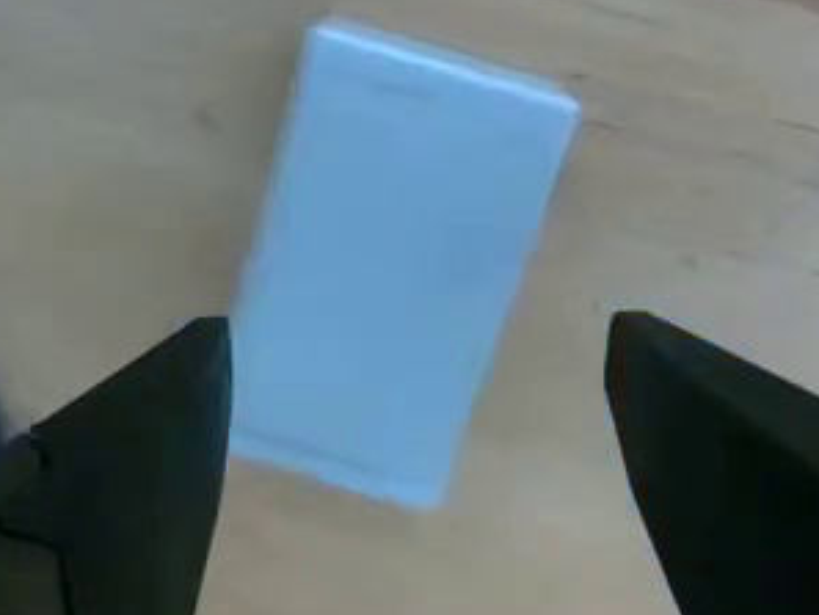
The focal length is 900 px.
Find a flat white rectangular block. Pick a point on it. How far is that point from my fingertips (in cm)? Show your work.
Where the fingertips would meet: pixel (445, 370), depth ≈ 10.9 cm
Flat white rectangular block: pixel (395, 260), depth ≈ 12.6 cm
Ahead = object depth - fingertip depth = 12.6 - 10.9 = 1.7 cm
Right of the fingertips ≈ -0.5 cm
Down from the fingertips ≈ -1.3 cm
Distance = sqrt(ahead^2 + right^2 + down^2) = sqrt(1.7^2 + (-0.5)^2 + (-1.3)^2) = 2.2 cm
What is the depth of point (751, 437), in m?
0.076
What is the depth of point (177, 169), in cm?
13.4
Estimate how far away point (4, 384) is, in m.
0.146
